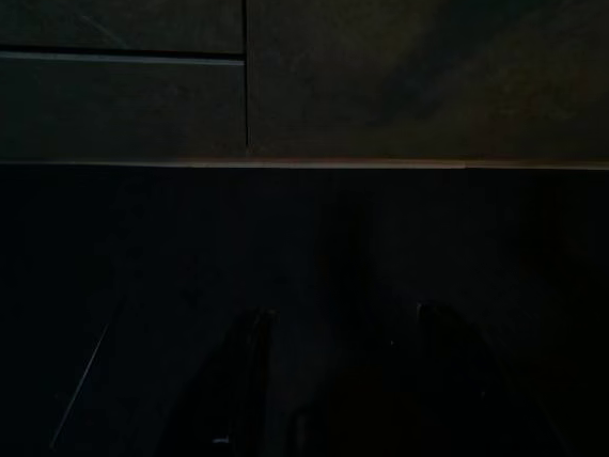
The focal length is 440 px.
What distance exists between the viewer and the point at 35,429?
61.9 cm

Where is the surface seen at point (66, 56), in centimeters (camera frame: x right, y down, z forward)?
(-19.2, -14.0, 35.4)

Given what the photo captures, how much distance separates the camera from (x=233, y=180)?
2.346 ft

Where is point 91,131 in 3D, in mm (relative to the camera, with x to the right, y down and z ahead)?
(-249, -113, 510)

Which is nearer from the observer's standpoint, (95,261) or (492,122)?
(492,122)

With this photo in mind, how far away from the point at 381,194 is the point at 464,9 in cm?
42.9

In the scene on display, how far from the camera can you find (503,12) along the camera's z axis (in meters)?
0.315

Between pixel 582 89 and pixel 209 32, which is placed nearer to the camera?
pixel 209 32

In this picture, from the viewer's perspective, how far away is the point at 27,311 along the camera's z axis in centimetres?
64.8

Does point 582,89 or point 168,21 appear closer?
point 168,21

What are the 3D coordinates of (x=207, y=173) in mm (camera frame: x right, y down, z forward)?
(-158, -91, 714)

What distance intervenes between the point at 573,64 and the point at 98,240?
2.171ft

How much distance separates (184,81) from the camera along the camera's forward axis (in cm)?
40.1

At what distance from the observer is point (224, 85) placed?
41.0 centimetres

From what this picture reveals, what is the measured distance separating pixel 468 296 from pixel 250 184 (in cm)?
40.8

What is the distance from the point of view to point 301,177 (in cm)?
72.2

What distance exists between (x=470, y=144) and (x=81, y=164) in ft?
1.938

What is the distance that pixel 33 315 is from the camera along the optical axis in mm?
648

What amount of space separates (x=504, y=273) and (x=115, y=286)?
635mm

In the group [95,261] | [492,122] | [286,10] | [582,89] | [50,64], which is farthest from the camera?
[95,261]

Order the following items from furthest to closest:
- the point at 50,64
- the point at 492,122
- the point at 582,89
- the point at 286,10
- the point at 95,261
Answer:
the point at 95,261, the point at 492,122, the point at 582,89, the point at 50,64, the point at 286,10

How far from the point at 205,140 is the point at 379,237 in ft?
1.071

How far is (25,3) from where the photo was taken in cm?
29.6
